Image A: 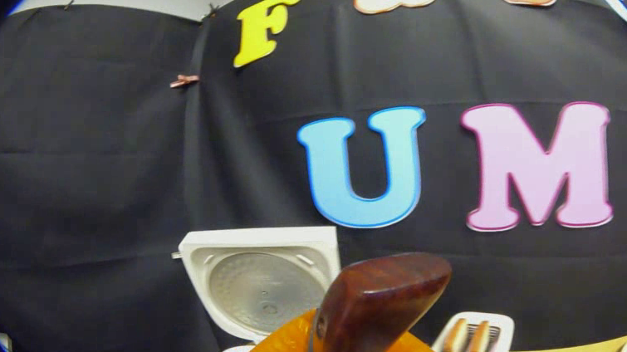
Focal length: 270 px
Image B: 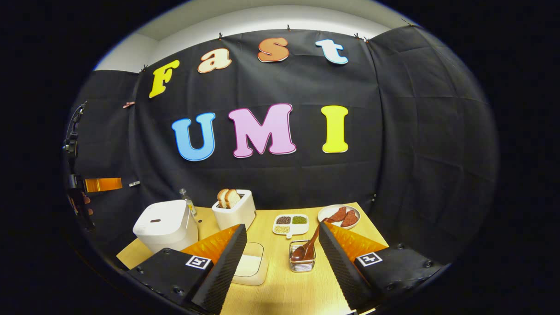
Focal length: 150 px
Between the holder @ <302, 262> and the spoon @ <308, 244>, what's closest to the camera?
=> the holder
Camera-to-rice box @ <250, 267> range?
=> 0.355 m
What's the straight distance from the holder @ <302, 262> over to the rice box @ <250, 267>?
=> 0.193 m
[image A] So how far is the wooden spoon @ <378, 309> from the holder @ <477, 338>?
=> 0.394 m
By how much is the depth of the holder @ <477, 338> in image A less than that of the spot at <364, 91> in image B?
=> 0.480 m
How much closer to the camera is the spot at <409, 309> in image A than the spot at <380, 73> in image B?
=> 0.635 m
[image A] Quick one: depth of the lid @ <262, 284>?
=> 0.344 m
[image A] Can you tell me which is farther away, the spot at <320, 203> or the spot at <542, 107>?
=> the spot at <320, 203>
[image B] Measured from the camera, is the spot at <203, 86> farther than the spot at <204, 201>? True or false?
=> false
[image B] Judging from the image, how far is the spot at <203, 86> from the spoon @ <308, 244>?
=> 1.030 m
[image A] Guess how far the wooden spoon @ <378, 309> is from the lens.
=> 0.056 m
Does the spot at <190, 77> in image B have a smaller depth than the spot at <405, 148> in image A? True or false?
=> false
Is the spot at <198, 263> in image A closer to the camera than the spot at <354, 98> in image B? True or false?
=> true
